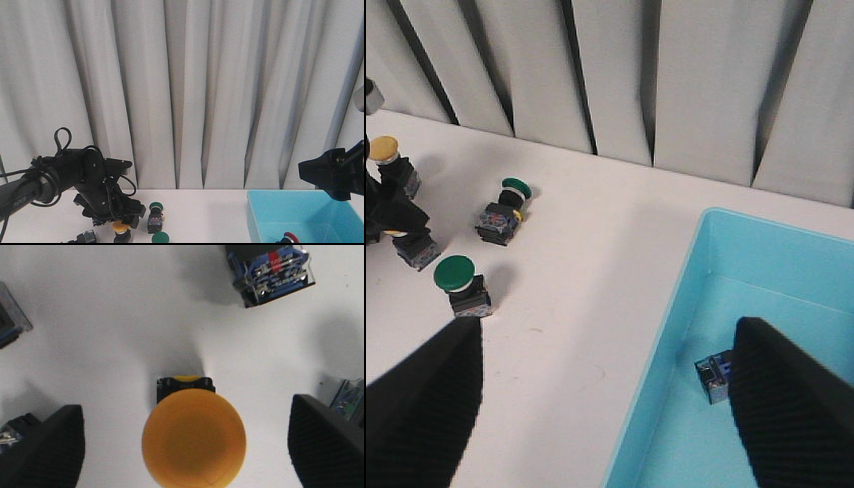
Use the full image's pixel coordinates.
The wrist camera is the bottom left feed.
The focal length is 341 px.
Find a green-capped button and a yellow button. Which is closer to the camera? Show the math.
Green-capped button: pixel (263, 247), depth ≈ 18.5 cm
Yellow button: pixel (193, 444), depth ≈ 12.8 cm
Depths: 12.8 < 18.5
Answer: yellow button
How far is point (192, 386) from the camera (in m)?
0.186
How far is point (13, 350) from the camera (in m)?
0.199
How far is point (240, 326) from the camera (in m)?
0.212
